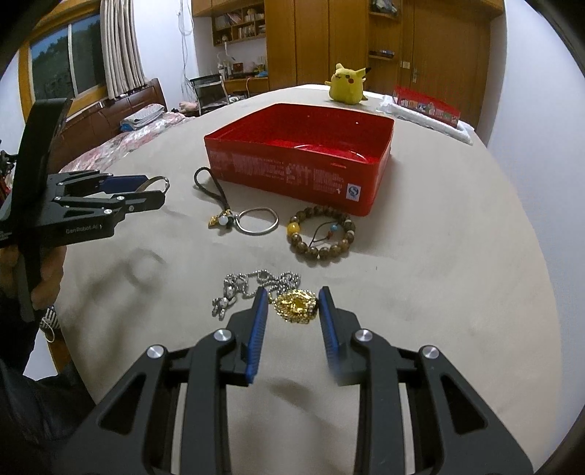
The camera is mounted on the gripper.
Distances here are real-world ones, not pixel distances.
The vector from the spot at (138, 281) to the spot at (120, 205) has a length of 9.2cm.
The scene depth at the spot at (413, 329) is 15.5cm.
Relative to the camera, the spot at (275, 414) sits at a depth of 11.6cm.
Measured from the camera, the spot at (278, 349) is 15.1cm away.
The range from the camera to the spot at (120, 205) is 13.8cm.
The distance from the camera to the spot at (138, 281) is 19.1cm.
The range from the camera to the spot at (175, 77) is 208.9cm.
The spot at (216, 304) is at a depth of 17.7cm.
